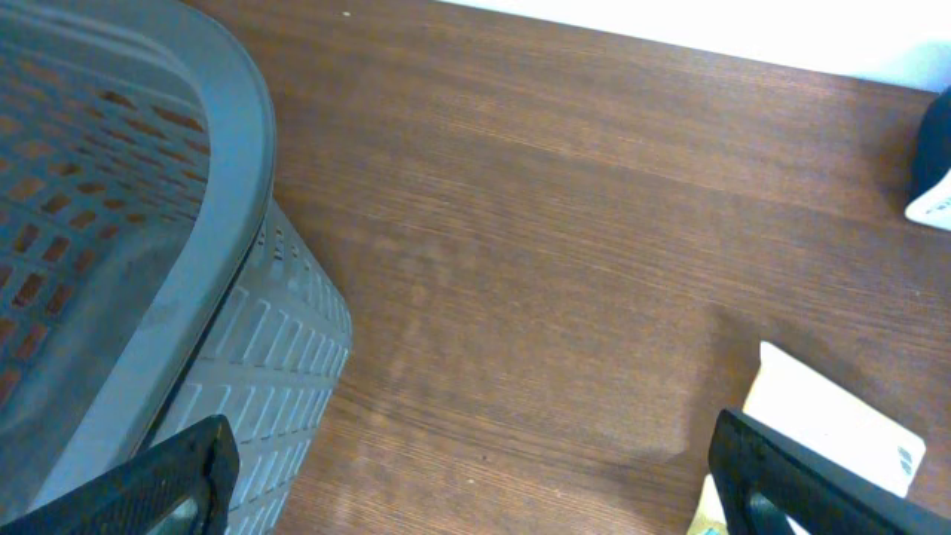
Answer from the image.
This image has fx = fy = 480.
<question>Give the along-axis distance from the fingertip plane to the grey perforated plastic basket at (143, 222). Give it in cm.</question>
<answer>~31.1 cm</answer>
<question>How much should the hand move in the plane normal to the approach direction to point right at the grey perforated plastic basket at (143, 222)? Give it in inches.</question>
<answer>11.2 in left, then 2.8 in down</answer>
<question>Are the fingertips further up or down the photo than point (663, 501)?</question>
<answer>up</answer>
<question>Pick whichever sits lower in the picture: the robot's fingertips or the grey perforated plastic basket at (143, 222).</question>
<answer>the robot's fingertips</answer>
